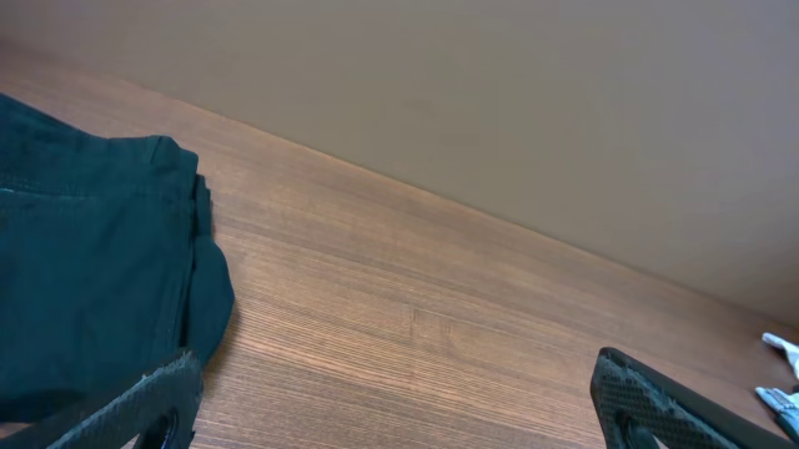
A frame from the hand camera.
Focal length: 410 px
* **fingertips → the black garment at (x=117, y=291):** 217 millimeters
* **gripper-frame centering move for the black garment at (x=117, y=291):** 165 millimeters left and 66 millimeters down
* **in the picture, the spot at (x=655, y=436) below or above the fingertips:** below
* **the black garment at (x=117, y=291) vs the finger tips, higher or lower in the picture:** higher
